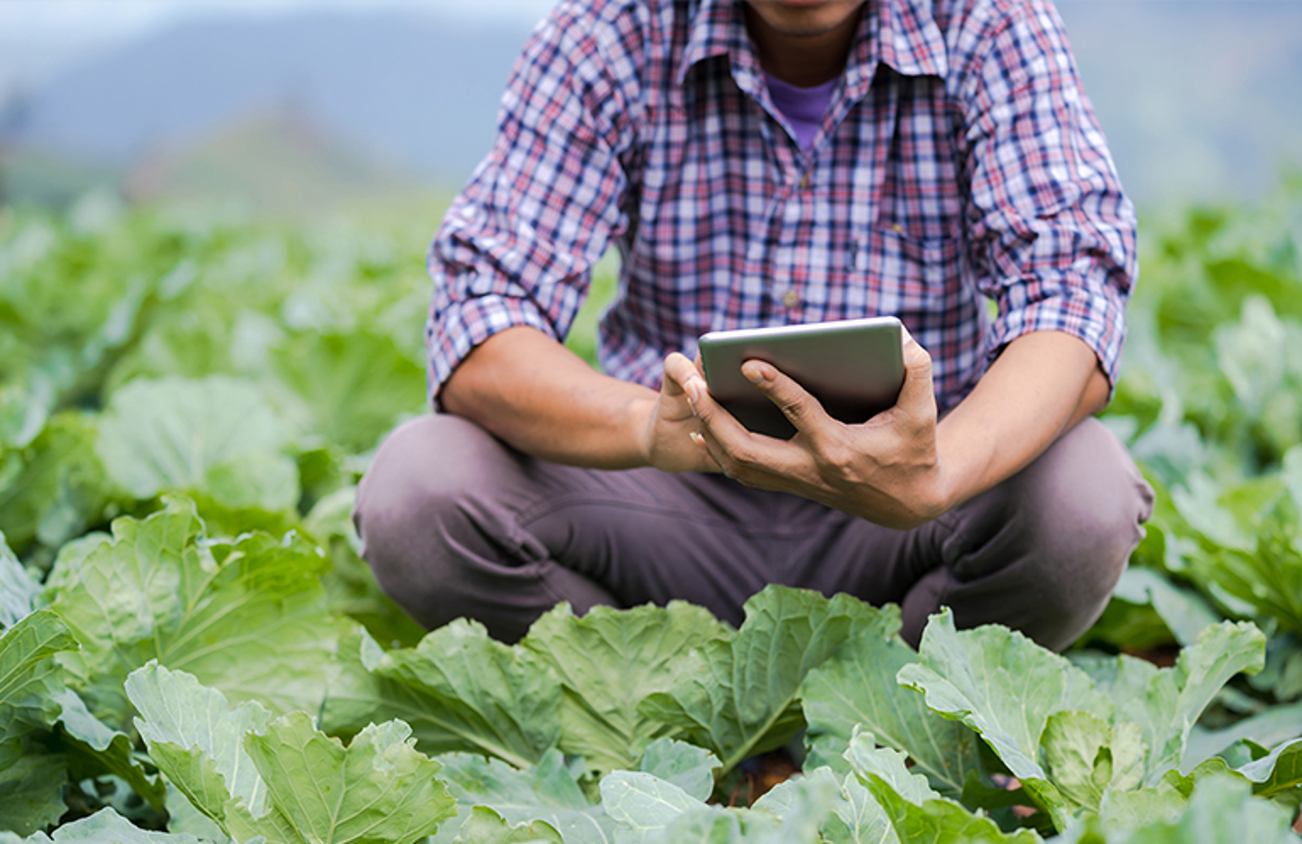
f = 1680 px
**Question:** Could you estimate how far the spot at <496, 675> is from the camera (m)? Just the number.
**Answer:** 1.507

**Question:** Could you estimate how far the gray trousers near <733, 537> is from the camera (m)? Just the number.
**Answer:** 1.713

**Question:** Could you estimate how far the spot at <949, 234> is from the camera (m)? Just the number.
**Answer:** 1.694

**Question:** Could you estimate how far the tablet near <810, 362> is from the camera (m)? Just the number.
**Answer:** 1.351

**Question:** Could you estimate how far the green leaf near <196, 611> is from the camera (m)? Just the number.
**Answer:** 1.506

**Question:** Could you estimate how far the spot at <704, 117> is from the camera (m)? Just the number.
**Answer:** 1.694

